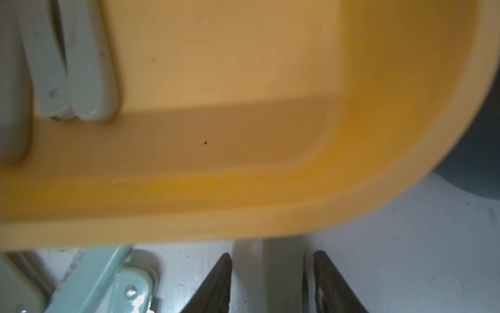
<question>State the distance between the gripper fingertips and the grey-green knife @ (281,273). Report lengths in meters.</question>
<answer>0.011 meters</answer>
